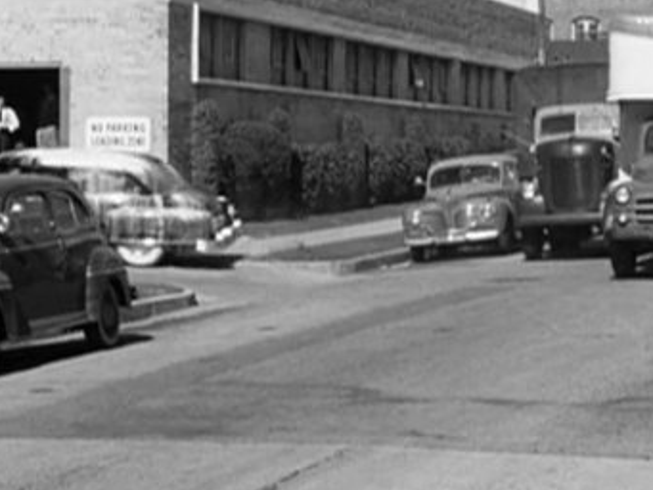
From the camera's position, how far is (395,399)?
546 inches

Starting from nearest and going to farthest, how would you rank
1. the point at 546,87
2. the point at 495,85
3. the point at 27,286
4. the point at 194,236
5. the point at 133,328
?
the point at 27,286 → the point at 133,328 → the point at 194,236 → the point at 546,87 → the point at 495,85

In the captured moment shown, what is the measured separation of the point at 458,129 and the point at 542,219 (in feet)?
75.3

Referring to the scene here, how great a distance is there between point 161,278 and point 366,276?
359 centimetres

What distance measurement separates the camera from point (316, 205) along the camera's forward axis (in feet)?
129

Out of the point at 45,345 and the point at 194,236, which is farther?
the point at 194,236

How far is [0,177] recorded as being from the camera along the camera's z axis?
57.0 ft

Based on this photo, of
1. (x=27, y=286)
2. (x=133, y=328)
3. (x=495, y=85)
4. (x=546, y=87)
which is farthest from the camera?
(x=495, y=85)

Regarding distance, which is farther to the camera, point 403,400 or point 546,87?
point 546,87

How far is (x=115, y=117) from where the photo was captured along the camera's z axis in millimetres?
33048

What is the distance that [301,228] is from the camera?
36.1 m

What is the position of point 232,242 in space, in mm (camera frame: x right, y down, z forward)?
(-1482, -47, 29284)

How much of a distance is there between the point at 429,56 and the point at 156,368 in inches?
1349

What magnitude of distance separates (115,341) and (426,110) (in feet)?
102

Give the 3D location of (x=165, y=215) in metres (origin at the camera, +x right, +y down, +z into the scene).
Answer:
(-2.36, -0.44, 27.15)

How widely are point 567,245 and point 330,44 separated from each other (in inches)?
513

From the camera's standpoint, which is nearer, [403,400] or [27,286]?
[403,400]

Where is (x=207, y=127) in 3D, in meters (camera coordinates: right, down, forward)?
(-2.19, -2.17, 34.13)

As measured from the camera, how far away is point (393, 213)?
137 ft

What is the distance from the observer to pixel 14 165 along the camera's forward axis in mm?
27242

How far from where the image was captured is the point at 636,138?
2657cm

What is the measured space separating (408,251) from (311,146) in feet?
27.4

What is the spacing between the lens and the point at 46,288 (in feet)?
56.0
